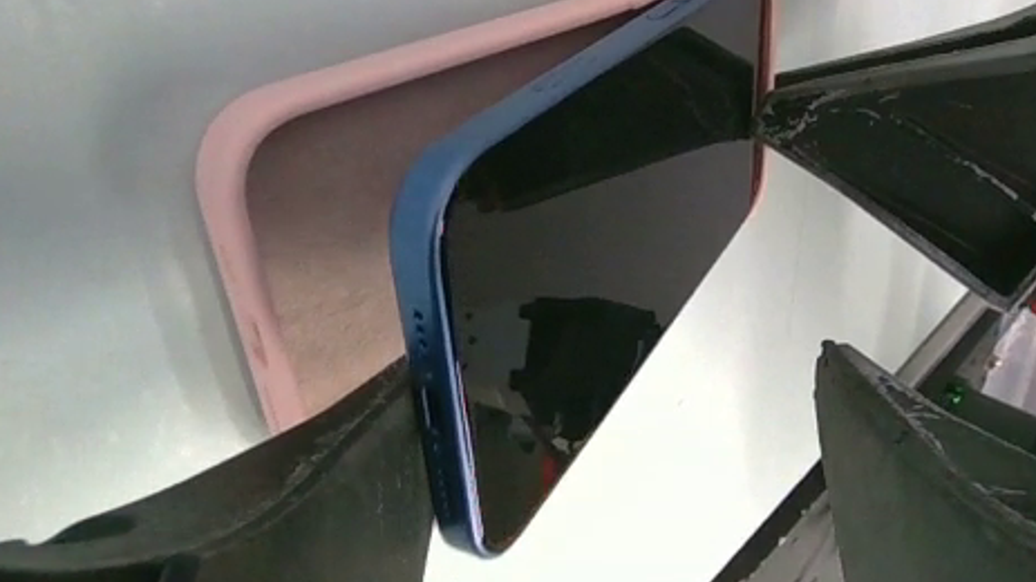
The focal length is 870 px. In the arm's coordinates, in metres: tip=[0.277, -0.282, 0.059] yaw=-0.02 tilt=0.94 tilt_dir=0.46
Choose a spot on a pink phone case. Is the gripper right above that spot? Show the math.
Pink phone case: at (303, 166)
Spot straight below the gripper: (575, 322)
Offset right in the picture ~ -0.030 m
Offset up in the picture ~ 0.032 m
Picture right, in the arm's axes = (cos(yaw), sin(yaw)) = (cos(-0.02), sin(-0.02)) = (1.000, -0.020)
Picture up, in the arm's axes = (-sin(yaw), cos(yaw)) = (0.020, 1.000)
Move = offset right * picture right + offset up * picture up = -0.030 * (1.000, -0.020) + 0.032 * (0.020, 1.000) = (-0.029, 0.033) m
Target = tip + move = (0.277, -0.282) + (-0.029, 0.033) = (0.248, -0.249) m
Length of the move = sqrt((-0.029)**2 + 0.033**2) = 0.044 m
Lined up (within 0.02 m)? 0.044 >= 0.02, so no
